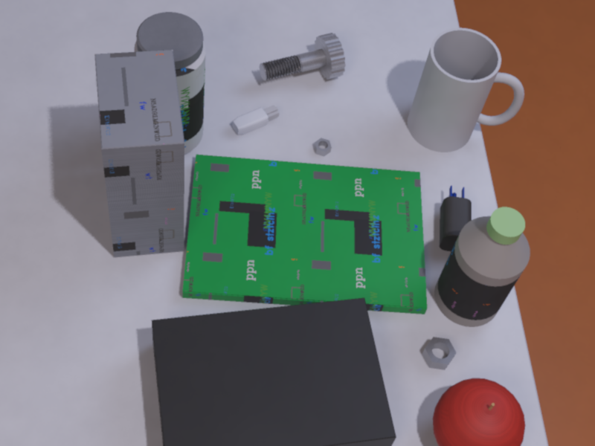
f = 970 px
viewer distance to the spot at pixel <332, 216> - 95.8 cm.
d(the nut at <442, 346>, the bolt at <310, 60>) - 34.2 cm.
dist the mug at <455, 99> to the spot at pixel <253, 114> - 21.0 cm.
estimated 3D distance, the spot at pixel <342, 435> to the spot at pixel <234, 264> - 20.5 cm.
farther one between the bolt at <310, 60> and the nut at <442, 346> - The bolt.
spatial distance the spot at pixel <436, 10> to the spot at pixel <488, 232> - 40.4 cm.
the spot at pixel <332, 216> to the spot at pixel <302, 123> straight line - 12.7 cm.
